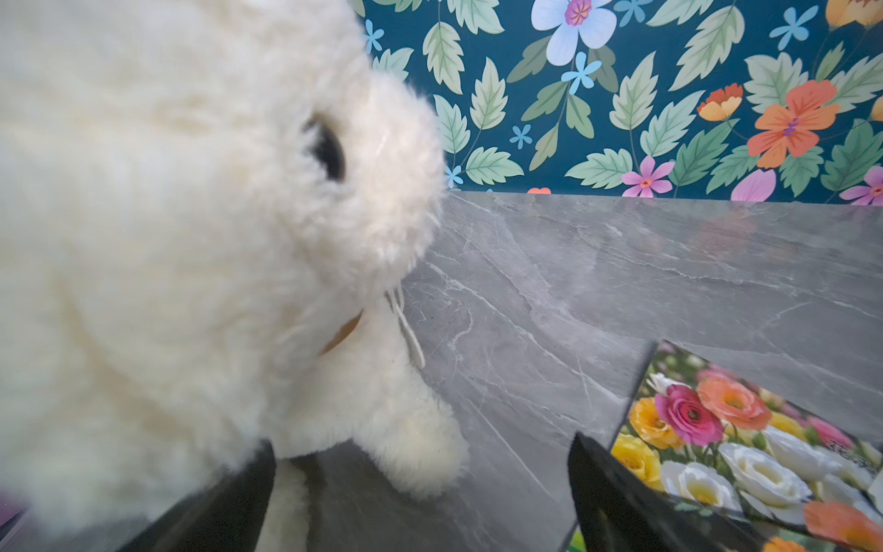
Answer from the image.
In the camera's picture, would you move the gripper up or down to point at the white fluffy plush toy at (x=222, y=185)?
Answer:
Up
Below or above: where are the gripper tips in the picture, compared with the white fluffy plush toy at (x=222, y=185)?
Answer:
Below
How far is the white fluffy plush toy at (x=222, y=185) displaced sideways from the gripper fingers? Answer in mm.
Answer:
Left by 39mm
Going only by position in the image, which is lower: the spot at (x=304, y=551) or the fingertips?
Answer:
The spot at (x=304, y=551)
